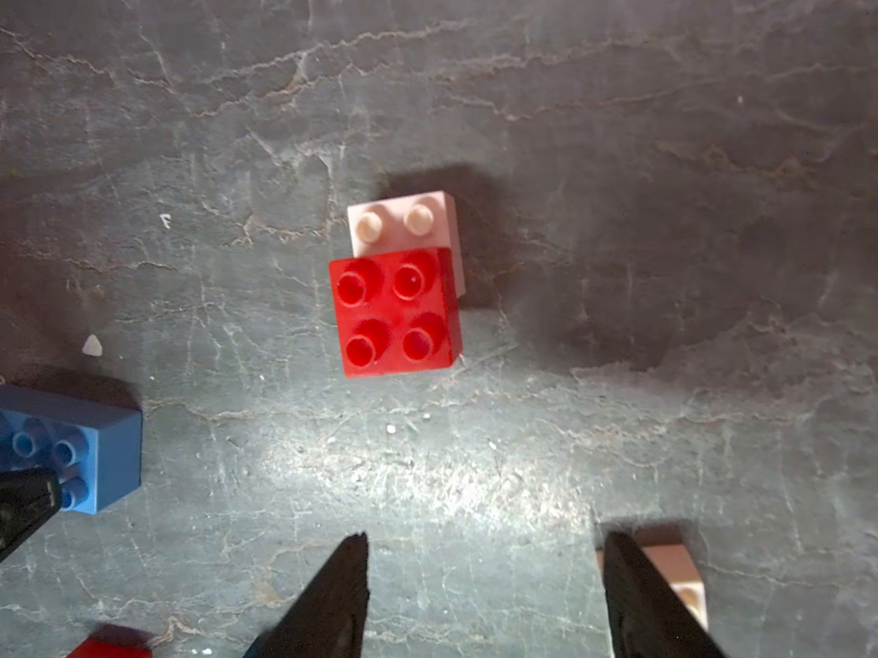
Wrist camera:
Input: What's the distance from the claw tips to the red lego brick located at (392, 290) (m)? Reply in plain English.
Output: Around 0.068m to the red lego brick located at (392, 290).
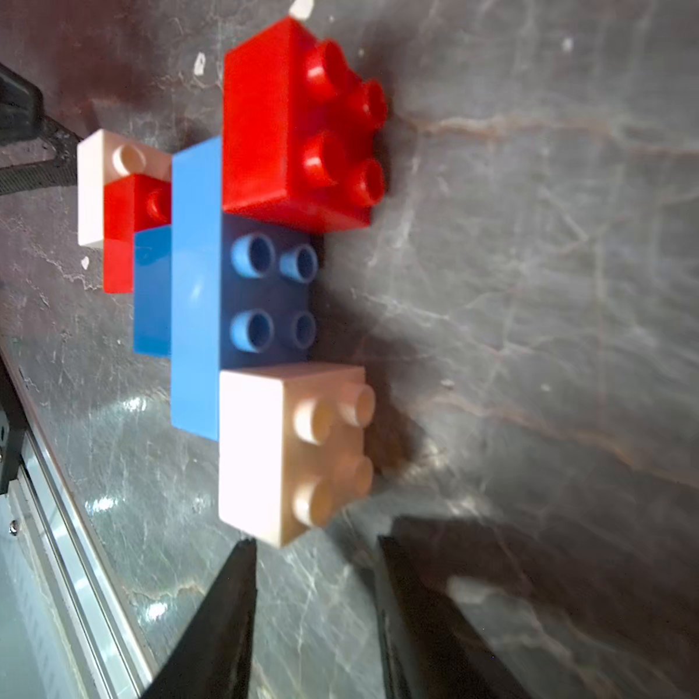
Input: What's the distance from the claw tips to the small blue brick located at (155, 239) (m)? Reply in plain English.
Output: Around 0.089m to the small blue brick located at (155, 239).
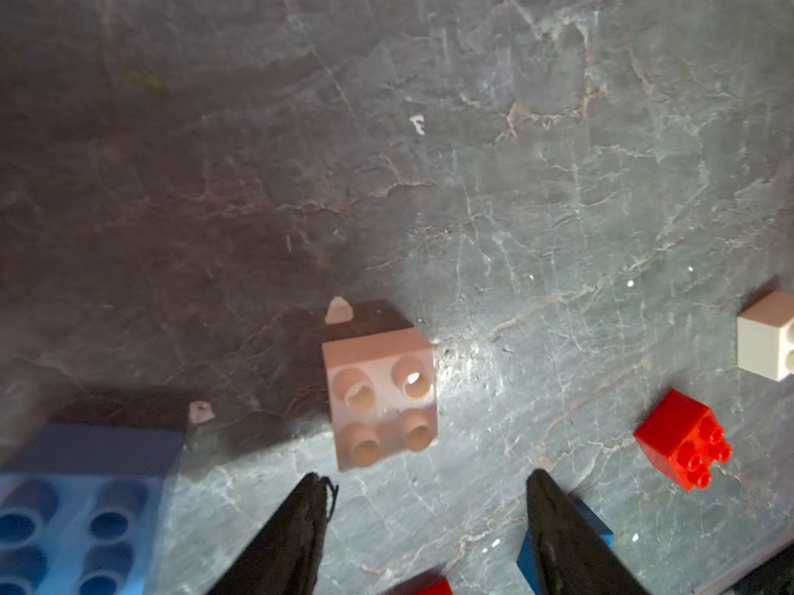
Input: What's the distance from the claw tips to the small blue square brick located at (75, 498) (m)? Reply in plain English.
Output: Around 0.083m to the small blue square brick located at (75, 498).
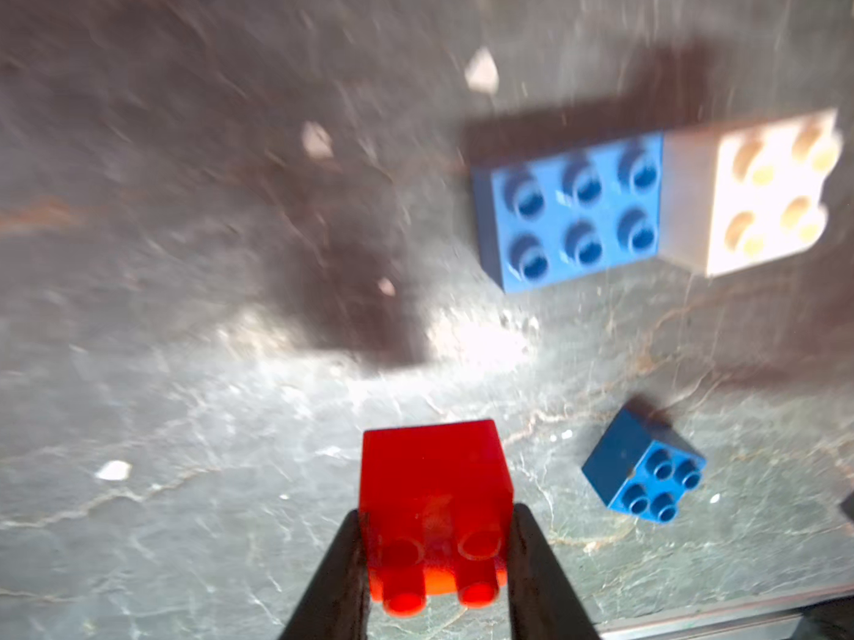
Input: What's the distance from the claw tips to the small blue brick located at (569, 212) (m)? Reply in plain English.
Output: Around 0.082m to the small blue brick located at (569, 212).
